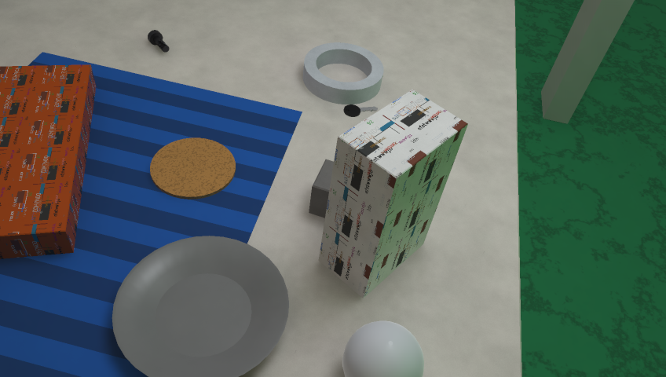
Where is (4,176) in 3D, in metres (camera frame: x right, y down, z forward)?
(-0.321, -0.012, 0.550)

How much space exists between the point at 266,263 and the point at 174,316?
3.73 inches

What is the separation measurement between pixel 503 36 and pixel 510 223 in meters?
0.402

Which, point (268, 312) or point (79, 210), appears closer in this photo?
point (268, 312)

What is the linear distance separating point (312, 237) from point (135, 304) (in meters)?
0.184

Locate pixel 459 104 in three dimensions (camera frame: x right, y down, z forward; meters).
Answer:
(0.172, -0.115, 0.768)

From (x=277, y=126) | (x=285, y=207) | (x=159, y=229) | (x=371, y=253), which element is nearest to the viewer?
(x=371, y=253)

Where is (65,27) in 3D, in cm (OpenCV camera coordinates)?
(-37.5, -22.6, 78.9)

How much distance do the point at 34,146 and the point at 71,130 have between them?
40 mm

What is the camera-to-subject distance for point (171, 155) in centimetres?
63.6

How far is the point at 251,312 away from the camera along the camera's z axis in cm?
51.2

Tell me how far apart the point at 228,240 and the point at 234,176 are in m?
0.107

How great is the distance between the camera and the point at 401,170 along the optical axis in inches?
16.70

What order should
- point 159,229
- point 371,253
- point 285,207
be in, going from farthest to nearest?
1. point 285,207
2. point 159,229
3. point 371,253

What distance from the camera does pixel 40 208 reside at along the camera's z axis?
52.8cm

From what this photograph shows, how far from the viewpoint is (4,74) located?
0.653 m

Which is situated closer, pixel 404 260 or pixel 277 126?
pixel 404 260

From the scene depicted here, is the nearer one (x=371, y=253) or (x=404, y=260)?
(x=371, y=253)

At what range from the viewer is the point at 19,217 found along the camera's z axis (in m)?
0.518

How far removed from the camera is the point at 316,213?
0.601 m

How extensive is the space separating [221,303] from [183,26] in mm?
475

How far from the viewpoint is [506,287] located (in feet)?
1.866

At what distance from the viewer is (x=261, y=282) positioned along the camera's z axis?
0.526 m
